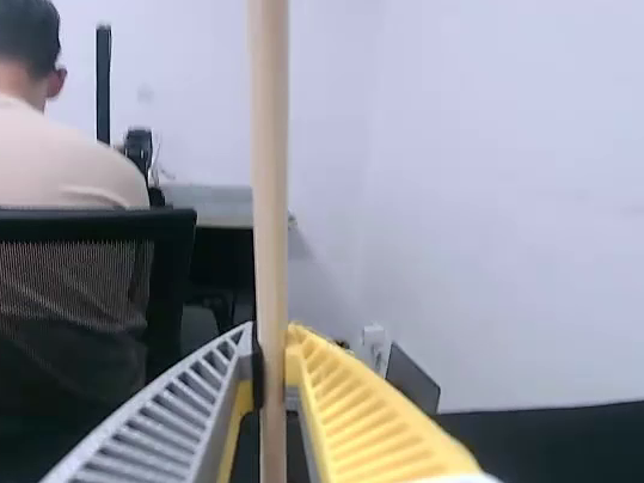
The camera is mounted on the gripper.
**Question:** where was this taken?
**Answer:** It looks like an indoor office or workroom with plain white walls.

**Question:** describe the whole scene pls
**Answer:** A long pale stick runs vertically through the frame, between a ribbed grey jaw and a ribbed yellow jaw. On the left, someone in a light top sits facing away in a black mesh chair, near a desk. The right side is mostly blank white wall with a dark surface along the bottom.

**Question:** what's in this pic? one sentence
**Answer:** A gripper with one grey jaw and one yellow jaw has a pale, wood-coloured stick upright between its jaws, with a person seated in a mesh-backed chair behind it.

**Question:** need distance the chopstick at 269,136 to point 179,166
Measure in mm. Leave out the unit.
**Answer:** 1844

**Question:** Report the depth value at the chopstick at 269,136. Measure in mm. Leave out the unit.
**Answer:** 107

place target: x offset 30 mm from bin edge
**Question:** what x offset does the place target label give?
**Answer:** The label gives an x offset of 30 mm from the bin edge.

